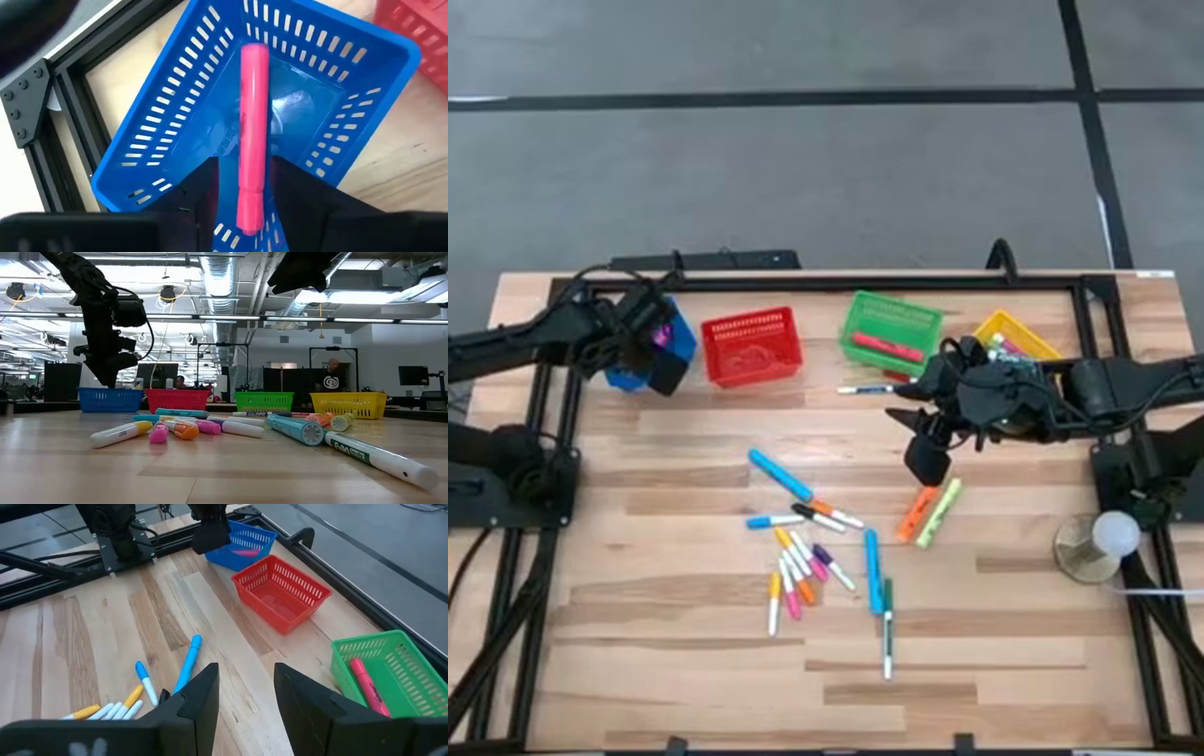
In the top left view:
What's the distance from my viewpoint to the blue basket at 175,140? 17.5 centimeters.
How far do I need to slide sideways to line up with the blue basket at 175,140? 4.9 centimeters left.
